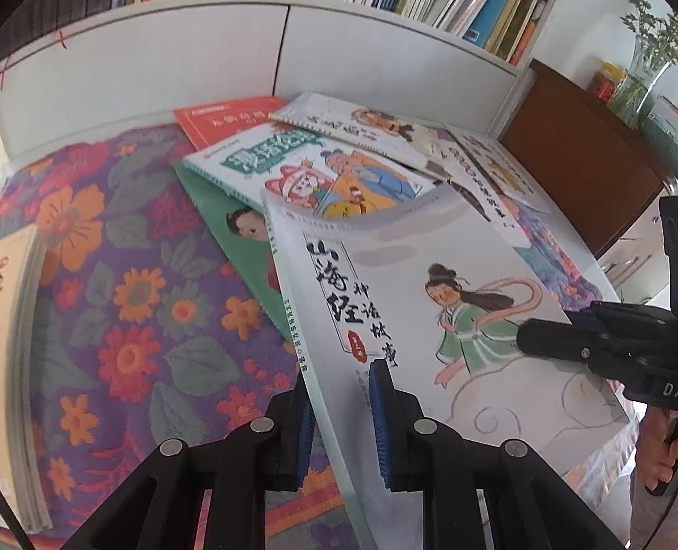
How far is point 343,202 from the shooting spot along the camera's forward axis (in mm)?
257

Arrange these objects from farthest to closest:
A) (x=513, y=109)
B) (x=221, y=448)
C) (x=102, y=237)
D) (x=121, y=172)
1. (x=513, y=109)
2. (x=121, y=172)
3. (x=102, y=237)
4. (x=221, y=448)

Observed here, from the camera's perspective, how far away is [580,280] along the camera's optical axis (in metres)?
0.308

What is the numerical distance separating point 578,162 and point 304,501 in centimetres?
66.3

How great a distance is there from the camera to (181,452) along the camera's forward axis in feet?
0.191

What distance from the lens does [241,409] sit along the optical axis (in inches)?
5.94

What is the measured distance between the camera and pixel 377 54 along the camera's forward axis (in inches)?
15.47

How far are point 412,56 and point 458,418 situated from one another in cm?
53.3

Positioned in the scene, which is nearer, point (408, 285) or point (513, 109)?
point (408, 285)

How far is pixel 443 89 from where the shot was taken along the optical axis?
0.474 metres

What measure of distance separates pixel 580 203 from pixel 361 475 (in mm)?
611

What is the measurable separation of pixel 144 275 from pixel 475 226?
234 mm

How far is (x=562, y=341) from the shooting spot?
0.384 feet

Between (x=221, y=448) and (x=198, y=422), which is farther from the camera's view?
(x=198, y=422)

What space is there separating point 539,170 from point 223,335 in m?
0.660

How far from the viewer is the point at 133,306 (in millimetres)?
168

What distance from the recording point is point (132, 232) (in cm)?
20.2

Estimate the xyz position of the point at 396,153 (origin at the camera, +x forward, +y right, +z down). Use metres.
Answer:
(0.342, 0.070, -0.150)

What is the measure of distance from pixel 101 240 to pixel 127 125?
0.257 meters

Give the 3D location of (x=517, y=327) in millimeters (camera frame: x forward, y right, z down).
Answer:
(137, 95, 27)

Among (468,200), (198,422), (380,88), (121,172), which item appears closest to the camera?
(198,422)

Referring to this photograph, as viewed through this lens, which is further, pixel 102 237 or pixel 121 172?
pixel 121 172

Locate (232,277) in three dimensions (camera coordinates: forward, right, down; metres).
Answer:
(0.202, -0.075, 0.001)
